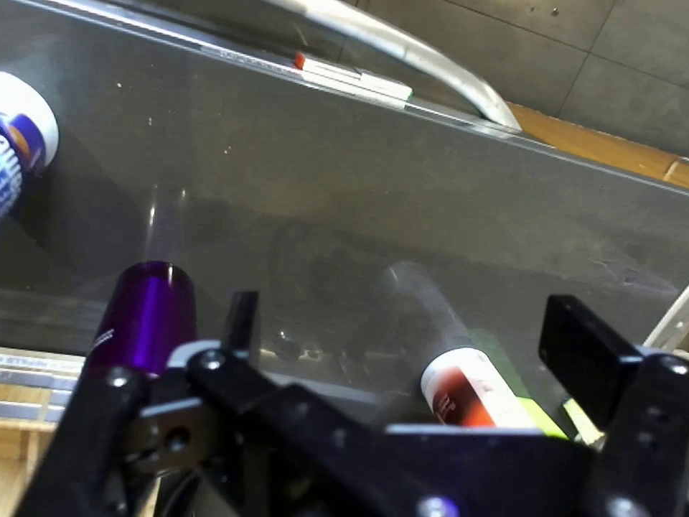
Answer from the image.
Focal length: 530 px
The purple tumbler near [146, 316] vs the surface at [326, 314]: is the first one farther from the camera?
No

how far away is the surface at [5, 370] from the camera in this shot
Measured from the camera, the surface at [5, 370] is 16.5 inches away.

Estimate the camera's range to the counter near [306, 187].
The estimated depth of the counter near [306, 187] from the camera is 16.9 inches.

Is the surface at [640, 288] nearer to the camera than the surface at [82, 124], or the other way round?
From the camera's viewpoint, the closer of the surface at [82, 124] and the surface at [640, 288] is the surface at [82, 124].

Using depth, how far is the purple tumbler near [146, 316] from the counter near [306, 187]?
The purple tumbler near [146, 316] and the counter near [306, 187] sit about 6.3 inches from each other.

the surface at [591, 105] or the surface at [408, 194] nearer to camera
Looking at the surface at [591, 105] and the surface at [408, 194], what sits nearer the lens is the surface at [408, 194].

